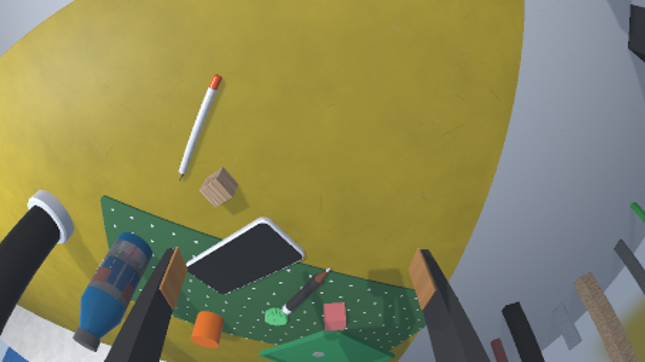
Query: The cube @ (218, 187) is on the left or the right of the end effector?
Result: left
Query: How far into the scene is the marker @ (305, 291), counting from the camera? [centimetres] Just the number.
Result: 31.7
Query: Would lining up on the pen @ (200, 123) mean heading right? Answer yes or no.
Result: no
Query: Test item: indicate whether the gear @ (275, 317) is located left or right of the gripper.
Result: left
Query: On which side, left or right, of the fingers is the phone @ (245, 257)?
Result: left
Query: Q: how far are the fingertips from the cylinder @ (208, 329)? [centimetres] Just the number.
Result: 34.6
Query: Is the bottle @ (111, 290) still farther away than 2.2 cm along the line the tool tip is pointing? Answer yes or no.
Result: yes
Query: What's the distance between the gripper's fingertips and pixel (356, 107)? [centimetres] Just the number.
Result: 14.5
